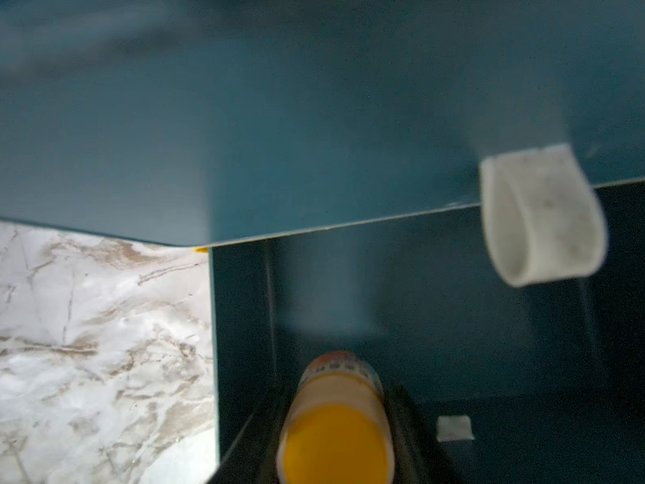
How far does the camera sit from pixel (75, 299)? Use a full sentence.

From the lens, pixel (75, 299) is about 7.4 inches away.

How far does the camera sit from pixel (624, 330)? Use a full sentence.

From the lens, pixel (624, 330) is about 4.9 inches away.

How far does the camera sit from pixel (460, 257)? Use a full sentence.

From the lens, pixel (460, 257) is about 6.1 inches away.

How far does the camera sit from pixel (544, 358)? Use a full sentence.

From the lens, pixel (544, 358) is about 5.7 inches away.

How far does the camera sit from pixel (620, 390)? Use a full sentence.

From the lens, pixel (620, 390) is about 5.1 inches away.

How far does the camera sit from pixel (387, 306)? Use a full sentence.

From the lens, pixel (387, 306) is about 6.3 inches away.

